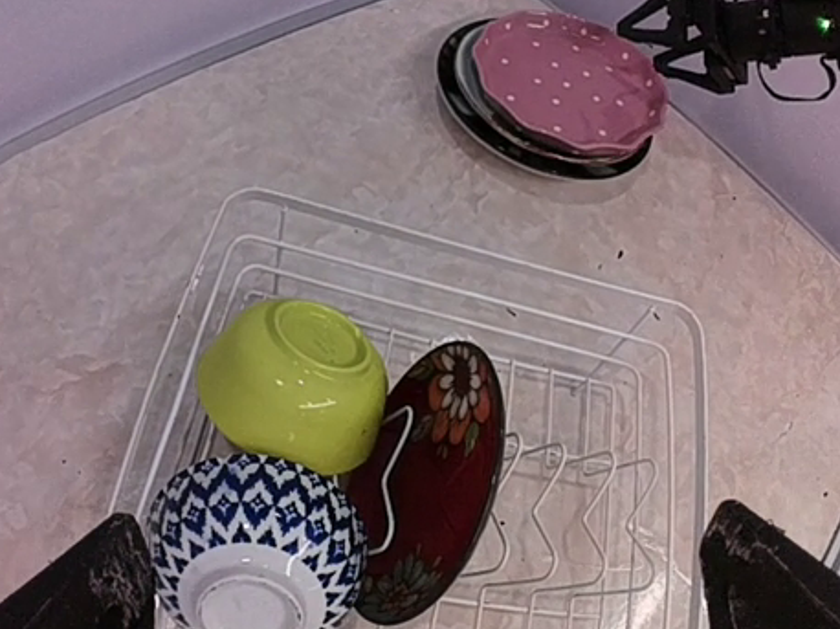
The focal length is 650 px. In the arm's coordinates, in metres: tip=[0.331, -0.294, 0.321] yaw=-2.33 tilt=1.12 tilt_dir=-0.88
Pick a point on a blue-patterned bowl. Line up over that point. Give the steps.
Blue-patterned bowl: at (257, 540)
Where the gripper would land: (318, 616)
Offset right in the picture: about -0.030 m
Offset up in the picture: about 0.033 m
Picture right, in the arm's axes = (cos(yaw), sin(yaw)) = (cos(-2.33), sin(-2.33)) = (-0.688, -0.725)
Picture up, in the arm's axes = (-sin(yaw), cos(yaw)) = (0.725, -0.688)
Move = offset right * picture right + offset up * picture up = -0.030 * (-0.688, -0.725) + 0.033 * (0.725, -0.688) = (0.045, -0.001) m
Target = tip + move = (0.331, -0.294) + (0.045, -0.001) = (0.376, -0.295) m
Distance to move = sqrt(0.045^2 + (-0.001)^2) = 0.045 m
Lined up to begin with (within 0.02 m)? 0.045 >= 0.02, so no
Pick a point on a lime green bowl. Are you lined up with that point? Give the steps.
Lime green bowl: at (294, 376)
Where the gripper would land: (318, 616)
Offset right in the picture: about -0.018 m
Offset up in the picture: about 0.116 m
Picture right, in the arm's axes = (cos(yaw), sin(yaw)) = (cos(-2.33), sin(-2.33)) = (-0.688, -0.725)
Picture up, in the arm's axes = (-sin(yaw), cos(yaw)) = (0.725, -0.688)
Move = offset right * picture right + offset up * picture up = -0.018 * (-0.688, -0.725) + 0.116 * (0.725, -0.688) = (0.096, -0.067) m
Target = tip + move = (0.331, -0.294) + (0.096, -0.067) = (0.427, -0.361) m
Distance to move = sqrt(0.096^2 + (-0.067)^2) = 0.117 m
Lined up (within 0.02 m)? 0.117 >= 0.02, so no
